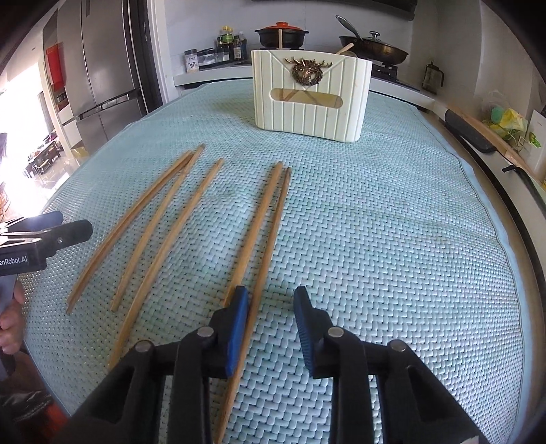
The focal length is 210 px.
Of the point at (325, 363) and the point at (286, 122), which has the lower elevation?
The point at (286, 122).

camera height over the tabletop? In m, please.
Approximately 0.125 m.

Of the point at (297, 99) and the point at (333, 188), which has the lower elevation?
The point at (333, 188).

